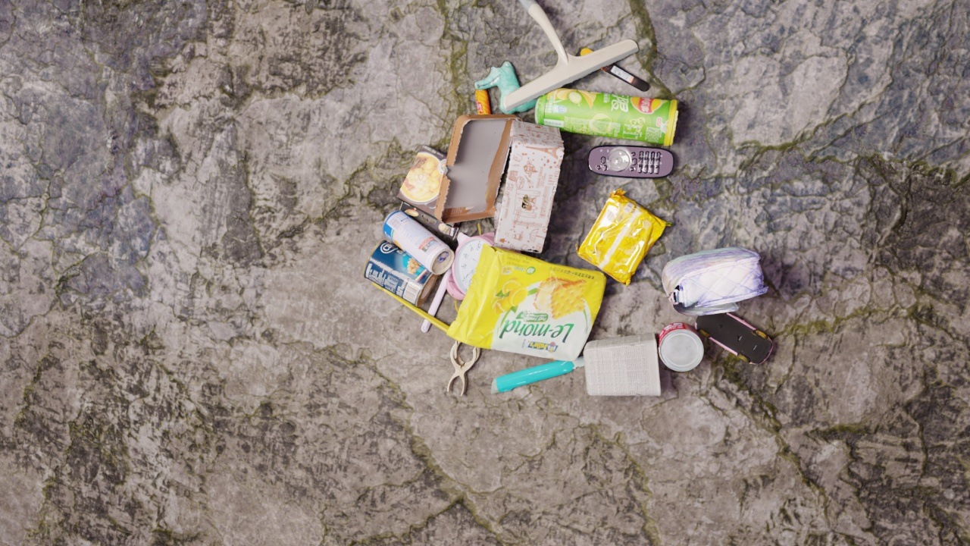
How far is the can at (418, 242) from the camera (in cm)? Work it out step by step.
Edge pixels: (385, 217), (450, 266)
Physical size ≈ 13.6 cm
Apparent size = √((450 − 385)² + (266 − 217)²) = 81 px
Focal length ≈ 700 px
Distance from the camera = focal length × physical size ÷ apparent size = 700 × 13.6 ÷ 81 = 117.5 cm
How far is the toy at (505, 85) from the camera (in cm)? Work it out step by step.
Edge pixels: (492, 67), (522, 111)
Physical size ≈ 9.0 cm
Apparent size = √((522 − 492)² + (111 − 67)²) = 53 px
Distance from the camera = focal length × physical size ÷ apparent size = 700 × 9.0 ÷ 53 = 118.9 cm
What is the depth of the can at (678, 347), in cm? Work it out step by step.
Edge pixels: (680, 322), (680, 371)
Physical size ≈ 7.8 cm
Apparent size = 371 − 322 = 49 px
Distance from the camera = focal length × physical size ÷ apparent size = 700 × 7.8 ÷ 49 = 111.4 cm
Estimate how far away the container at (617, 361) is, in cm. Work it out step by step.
Edge pixels: (583, 364), (659, 364)
Physical size ≈ 12.1 cm
Apparent size = 659 − 583 = 76 px
Distance from the camera = focal length × physical size ÷ apparent size = 700 × 12.1 ÷ 76 = 111.4 cm
